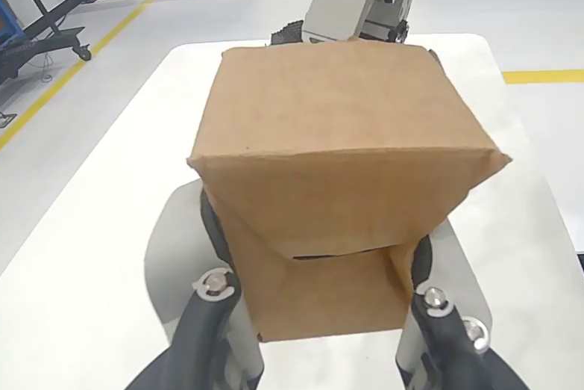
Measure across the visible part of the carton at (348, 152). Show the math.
True size ≈ 10.4 cm
Edge pixels: (337, 42), (367, 330)
Apparent size = √((367 - 337)² + (330 - 42)²) = 290 px
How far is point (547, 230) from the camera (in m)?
0.35
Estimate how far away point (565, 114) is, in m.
1.36
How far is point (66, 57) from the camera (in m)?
2.33
